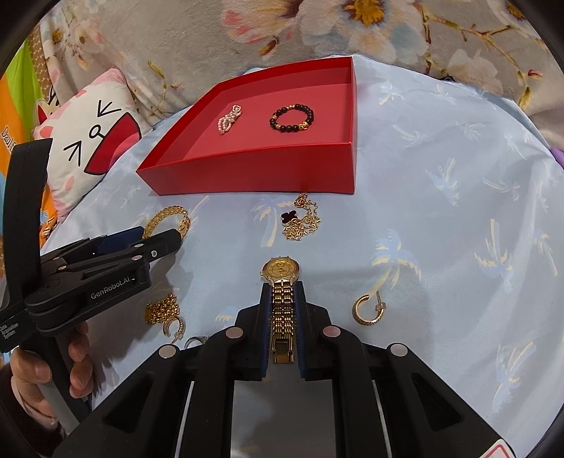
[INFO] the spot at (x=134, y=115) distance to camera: 42.2 cm
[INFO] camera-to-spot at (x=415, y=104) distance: 20.9 cm
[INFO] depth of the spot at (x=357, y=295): 11.9 cm
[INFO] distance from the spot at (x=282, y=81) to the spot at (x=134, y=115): 42.7 cm
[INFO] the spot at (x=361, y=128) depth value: 21.8 cm
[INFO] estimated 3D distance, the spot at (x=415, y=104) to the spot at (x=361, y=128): 9.8 cm
